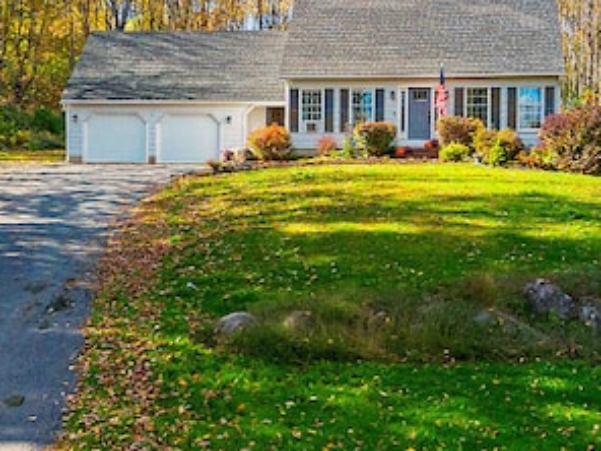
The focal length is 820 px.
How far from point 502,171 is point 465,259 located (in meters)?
9.62

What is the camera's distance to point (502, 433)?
6798mm

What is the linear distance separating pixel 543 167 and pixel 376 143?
18.4 feet

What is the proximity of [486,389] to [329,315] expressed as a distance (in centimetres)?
202

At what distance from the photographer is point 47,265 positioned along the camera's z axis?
12548 millimetres

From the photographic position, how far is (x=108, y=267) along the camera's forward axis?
12462mm

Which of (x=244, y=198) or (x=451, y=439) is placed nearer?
(x=451, y=439)

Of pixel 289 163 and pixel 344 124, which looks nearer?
pixel 289 163

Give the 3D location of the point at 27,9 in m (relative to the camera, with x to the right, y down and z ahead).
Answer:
(-13.71, -10.90, 41.35)

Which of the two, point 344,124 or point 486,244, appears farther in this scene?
point 344,124

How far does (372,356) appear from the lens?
8488 millimetres

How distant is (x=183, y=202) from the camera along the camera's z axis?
17.5 metres

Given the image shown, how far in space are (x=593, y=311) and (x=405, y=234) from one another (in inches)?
165

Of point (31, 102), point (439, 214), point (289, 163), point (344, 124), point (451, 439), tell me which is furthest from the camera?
point (31, 102)

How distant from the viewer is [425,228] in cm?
1348

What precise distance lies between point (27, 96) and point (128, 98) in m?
13.2

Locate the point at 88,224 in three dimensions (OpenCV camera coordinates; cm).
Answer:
(-397, -4, 1565)

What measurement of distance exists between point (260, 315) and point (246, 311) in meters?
0.49

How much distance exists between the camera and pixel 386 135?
84.5ft

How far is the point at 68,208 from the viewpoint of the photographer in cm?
1740

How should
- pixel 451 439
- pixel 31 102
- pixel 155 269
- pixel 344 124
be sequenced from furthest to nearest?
pixel 31 102 > pixel 344 124 > pixel 155 269 > pixel 451 439

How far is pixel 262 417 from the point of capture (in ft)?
23.8

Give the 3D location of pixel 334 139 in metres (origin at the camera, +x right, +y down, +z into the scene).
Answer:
(1.18, -3.02, 28.43)
